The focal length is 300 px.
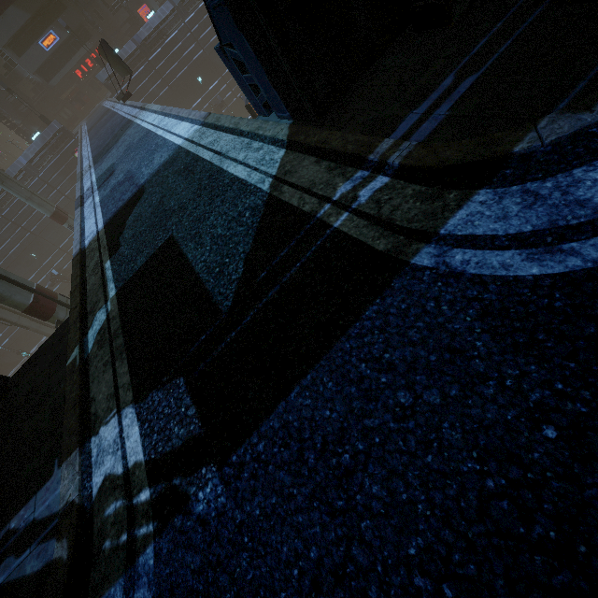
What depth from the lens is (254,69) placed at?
429 centimetres

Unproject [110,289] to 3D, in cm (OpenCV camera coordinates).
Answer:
(-325, -17, 516)

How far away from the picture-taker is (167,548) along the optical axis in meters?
2.15

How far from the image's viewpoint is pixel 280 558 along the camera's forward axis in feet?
5.69

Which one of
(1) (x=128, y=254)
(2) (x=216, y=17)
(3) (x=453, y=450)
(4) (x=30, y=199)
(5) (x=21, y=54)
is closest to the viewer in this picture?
(3) (x=453, y=450)

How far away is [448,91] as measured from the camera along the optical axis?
3.04 meters

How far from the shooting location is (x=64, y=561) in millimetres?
2564

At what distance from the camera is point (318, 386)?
7.07 feet

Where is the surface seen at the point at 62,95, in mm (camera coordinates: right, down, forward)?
(-31886, -27357, 40250)

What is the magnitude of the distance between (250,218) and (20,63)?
52.3 metres

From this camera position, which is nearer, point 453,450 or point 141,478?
point 453,450

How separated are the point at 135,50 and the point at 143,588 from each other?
46.1 meters

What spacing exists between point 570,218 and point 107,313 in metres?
5.54

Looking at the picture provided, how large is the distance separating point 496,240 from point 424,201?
2.32ft

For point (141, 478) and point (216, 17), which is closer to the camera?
point (141, 478)

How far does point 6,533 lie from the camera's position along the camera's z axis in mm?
3242

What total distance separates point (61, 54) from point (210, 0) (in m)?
50.7

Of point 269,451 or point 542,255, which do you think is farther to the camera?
point 269,451

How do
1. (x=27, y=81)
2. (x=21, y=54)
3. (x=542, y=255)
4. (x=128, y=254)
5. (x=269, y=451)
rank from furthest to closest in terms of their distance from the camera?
(x=27, y=81), (x=21, y=54), (x=128, y=254), (x=269, y=451), (x=542, y=255)

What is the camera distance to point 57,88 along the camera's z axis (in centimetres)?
3975

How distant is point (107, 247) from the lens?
21.1ft

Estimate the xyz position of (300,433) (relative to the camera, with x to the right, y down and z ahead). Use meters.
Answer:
(0.01, 0.92, 2.05)

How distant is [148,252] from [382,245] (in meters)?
4.19
